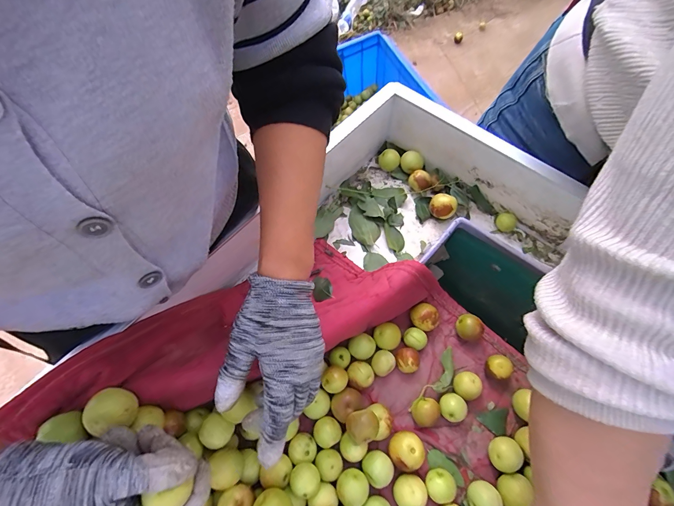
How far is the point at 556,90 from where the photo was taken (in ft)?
1.441

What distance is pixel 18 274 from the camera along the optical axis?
163 mm

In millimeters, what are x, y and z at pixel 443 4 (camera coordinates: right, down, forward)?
(564, -1319, 1735)

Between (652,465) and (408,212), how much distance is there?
1.279ft

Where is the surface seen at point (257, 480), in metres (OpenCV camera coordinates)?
(-0.082, 0.232, 0.334)

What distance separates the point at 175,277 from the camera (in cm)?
25.3

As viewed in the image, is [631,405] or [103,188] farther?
[631,405]

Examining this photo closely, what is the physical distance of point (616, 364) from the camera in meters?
0.185

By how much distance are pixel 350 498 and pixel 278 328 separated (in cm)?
20.3

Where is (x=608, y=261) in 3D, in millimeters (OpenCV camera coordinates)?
(158, 5, 191)

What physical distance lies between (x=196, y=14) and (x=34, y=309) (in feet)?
0.722

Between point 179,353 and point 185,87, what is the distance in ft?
0.917

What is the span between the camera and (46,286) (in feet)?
0.593

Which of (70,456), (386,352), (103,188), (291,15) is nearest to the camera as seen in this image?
(103,188)

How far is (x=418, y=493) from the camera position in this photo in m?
0.331

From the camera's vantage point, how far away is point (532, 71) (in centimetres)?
48.1

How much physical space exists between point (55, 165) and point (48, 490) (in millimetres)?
194

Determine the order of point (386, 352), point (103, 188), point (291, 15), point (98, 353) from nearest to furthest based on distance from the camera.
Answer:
1. point (103, 188)
2. point (291, 15)
3. point (98, 353)
4. point (386, 352)

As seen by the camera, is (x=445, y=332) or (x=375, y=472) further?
(x=445, y=332)

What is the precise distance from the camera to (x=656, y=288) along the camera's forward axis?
17.5 centimetres

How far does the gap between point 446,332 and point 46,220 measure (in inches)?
16.27

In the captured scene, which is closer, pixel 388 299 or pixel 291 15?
pixel 291 15

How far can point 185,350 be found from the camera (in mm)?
355
